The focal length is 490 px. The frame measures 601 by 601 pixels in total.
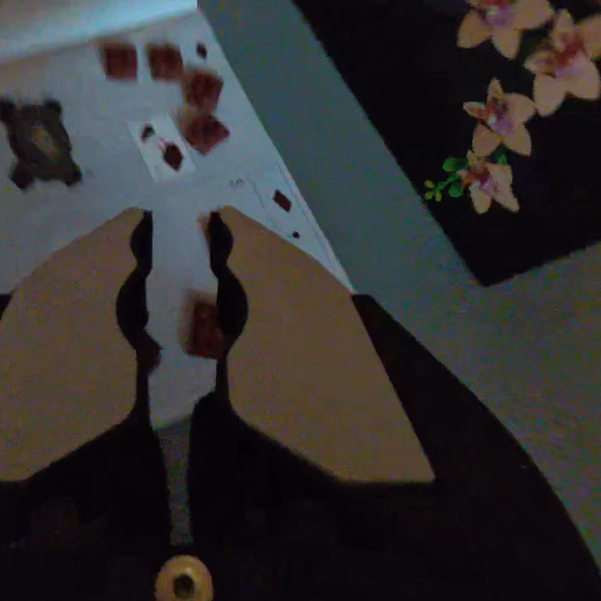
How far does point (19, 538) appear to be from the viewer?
59 mm

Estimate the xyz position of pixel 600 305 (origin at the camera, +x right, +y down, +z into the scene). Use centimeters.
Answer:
(14.3, -0.1, 29.0)

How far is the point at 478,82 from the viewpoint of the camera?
214 mm

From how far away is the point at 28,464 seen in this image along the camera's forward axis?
6.0 centimetres

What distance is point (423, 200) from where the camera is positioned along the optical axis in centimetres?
27.2

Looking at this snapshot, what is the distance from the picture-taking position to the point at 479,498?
7.1 centimetres

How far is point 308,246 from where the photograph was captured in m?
0.245

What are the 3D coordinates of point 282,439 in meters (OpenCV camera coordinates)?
(-0.004, 0.019, 0.071)

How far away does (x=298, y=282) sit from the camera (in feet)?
0.328

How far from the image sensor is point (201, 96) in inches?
9.61

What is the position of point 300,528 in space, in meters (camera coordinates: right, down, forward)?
(-0.001, 0.026, 0.062)

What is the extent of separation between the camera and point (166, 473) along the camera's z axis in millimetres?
198
